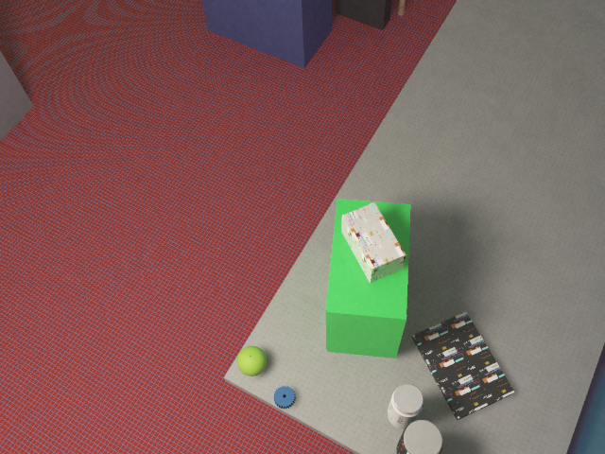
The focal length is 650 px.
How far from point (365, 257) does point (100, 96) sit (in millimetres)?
1933

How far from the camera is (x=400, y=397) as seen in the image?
128.4 cm

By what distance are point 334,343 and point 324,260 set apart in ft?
0.791

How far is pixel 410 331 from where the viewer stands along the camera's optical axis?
1491 mm

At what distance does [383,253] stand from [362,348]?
11.05 inches

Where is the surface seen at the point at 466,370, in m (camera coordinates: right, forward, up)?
(0.361, 1.427, -0.315)

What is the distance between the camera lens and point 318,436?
6.738ft

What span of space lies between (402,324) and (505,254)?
1.438 feet

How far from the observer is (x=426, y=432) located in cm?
124.7

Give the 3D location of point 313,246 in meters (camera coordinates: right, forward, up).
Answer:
(0.027, 1.609, -0.048)

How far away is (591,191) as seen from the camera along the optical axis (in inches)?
65.29

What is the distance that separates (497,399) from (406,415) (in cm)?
23.9

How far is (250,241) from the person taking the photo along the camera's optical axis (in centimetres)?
241.0

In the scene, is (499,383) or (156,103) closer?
(499,383)

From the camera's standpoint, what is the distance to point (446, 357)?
1443 millimetres

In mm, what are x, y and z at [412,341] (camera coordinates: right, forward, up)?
(251, 1478, -262)

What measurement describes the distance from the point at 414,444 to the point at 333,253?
400 mm

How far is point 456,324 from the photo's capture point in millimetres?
1480

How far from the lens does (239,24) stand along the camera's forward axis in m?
2.804

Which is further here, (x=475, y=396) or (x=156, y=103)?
(x=156, y=103)
